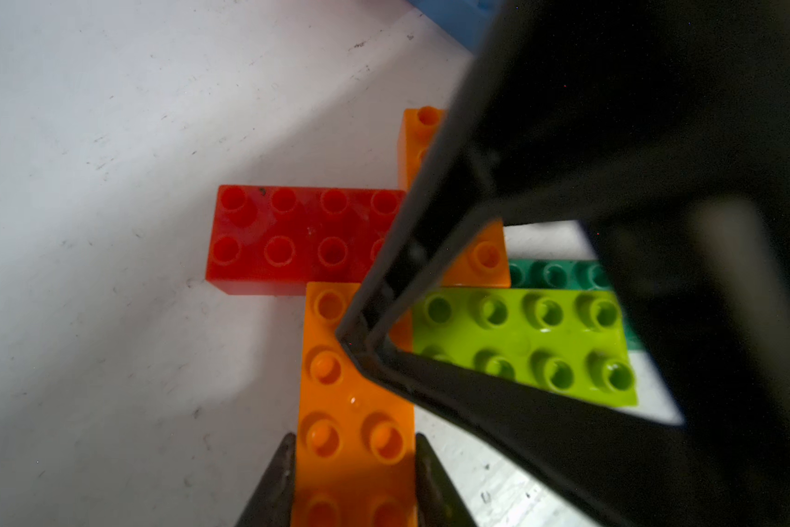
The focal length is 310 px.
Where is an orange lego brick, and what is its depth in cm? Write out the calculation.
Position in the image: (353, 481)
Edges: (299, 416), (413, 418)
Apparent size = sqrt((413 - 299)^2 + (418 - 416)^2) = 114 px
Real size ≈ 3.1 cm
Depth = focal length * real size / apparent size = 310 * 3.1 / 114 = 8.4 cm
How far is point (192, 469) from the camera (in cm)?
11.7
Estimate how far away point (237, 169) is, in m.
0.151
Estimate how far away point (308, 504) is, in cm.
6.7
